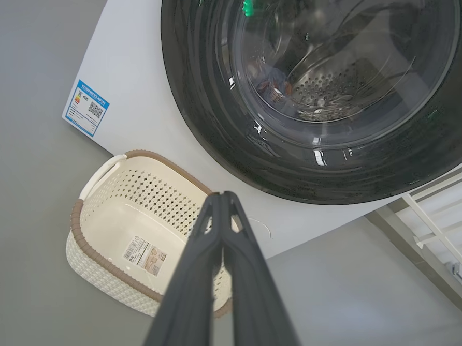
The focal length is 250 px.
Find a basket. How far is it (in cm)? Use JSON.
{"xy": [136, 209], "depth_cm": 52.7}
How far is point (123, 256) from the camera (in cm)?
45.7
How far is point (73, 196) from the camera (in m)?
0.468
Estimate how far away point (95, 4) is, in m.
0.825
